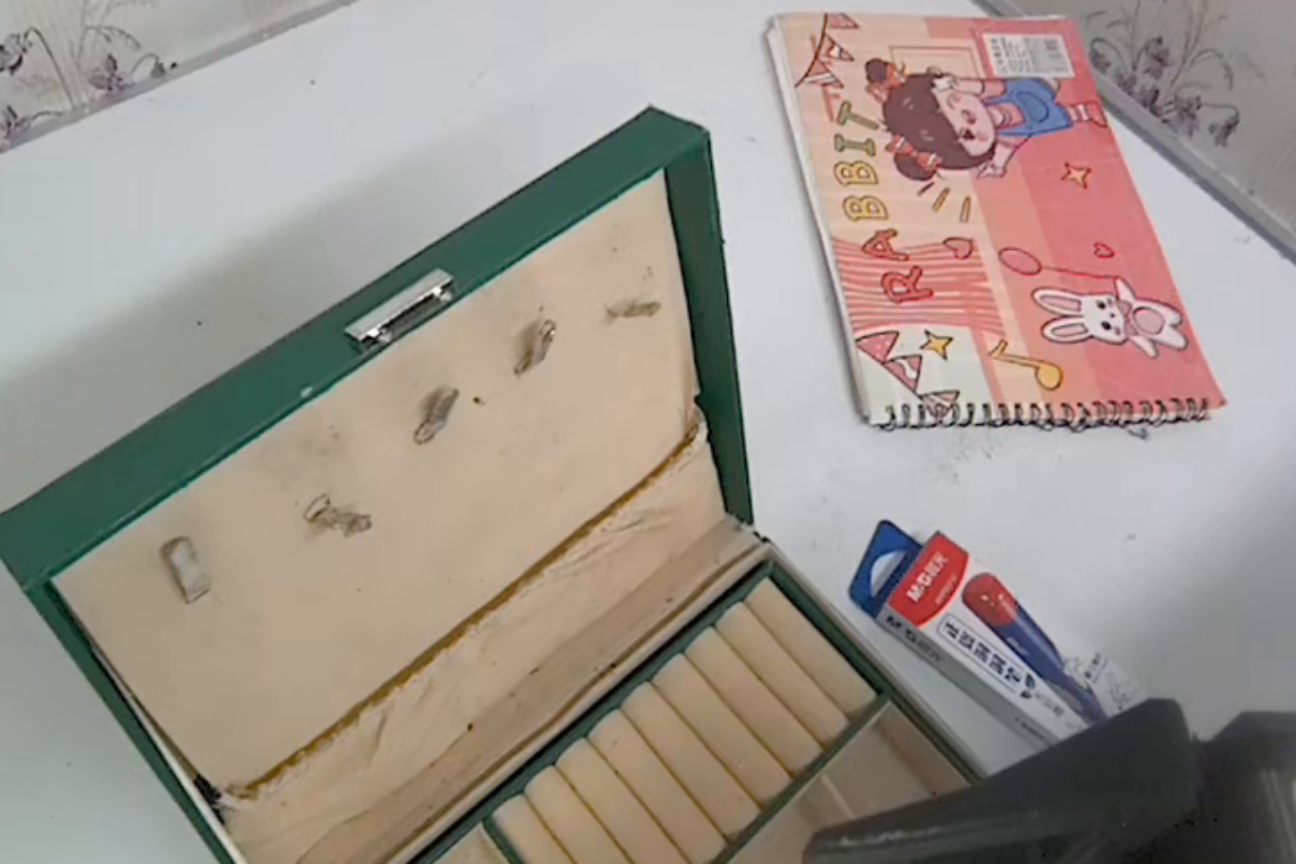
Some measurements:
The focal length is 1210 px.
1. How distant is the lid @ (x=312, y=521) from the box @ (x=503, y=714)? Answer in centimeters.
About 12.5 cm
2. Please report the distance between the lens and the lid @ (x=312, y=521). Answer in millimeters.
About 348 mm
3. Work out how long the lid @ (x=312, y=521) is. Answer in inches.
About 8.8 in
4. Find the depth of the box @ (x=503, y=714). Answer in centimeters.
About 44.3 cm
